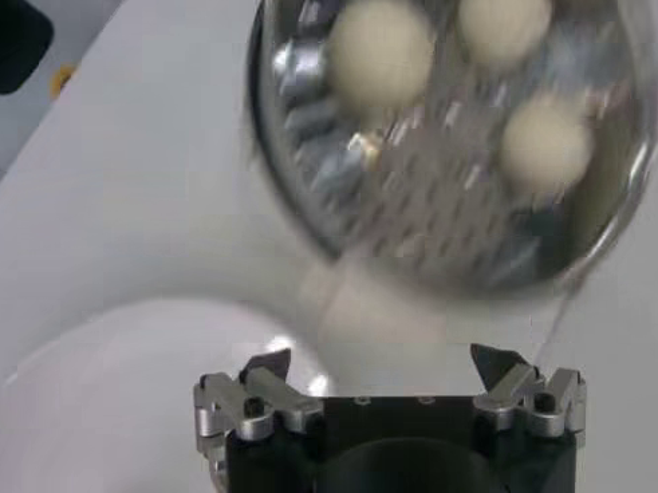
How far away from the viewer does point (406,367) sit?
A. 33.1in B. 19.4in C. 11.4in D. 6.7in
B
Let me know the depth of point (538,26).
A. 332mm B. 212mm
A
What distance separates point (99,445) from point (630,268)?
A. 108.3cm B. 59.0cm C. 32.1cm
B
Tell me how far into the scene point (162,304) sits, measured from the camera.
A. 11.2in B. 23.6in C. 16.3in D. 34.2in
C
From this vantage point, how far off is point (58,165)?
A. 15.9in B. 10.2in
A
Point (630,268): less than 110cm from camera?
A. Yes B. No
A
